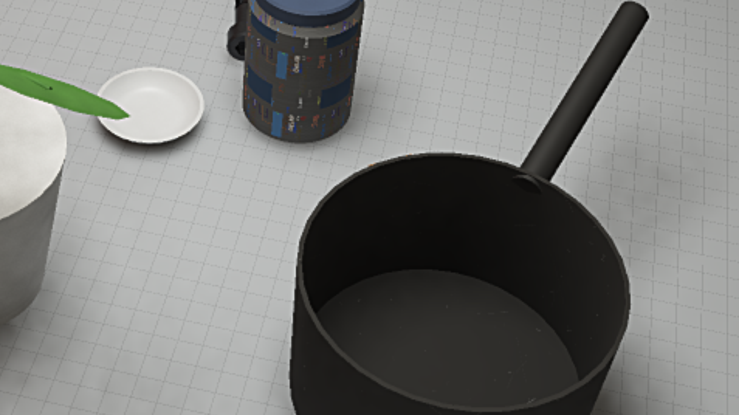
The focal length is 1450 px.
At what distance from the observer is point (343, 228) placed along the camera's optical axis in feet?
3.10

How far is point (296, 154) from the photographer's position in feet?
3.57

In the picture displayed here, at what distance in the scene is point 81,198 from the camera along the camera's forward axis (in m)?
1.03

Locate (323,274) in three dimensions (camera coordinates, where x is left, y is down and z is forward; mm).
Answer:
(31, 44, 958)

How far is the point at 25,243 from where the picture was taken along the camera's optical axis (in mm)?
892

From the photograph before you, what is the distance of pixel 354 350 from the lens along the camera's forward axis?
964mm

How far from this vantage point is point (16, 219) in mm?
860

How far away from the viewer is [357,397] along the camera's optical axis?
0.83 m

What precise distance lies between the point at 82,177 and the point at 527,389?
0.35 m

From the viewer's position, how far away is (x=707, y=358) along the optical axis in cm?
99.8

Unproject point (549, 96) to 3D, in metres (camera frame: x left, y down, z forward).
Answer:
(-0.143, -0.088, 1.159)

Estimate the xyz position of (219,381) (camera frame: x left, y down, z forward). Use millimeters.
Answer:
(98, 113, 940)

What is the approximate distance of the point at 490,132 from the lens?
1124 millimetres
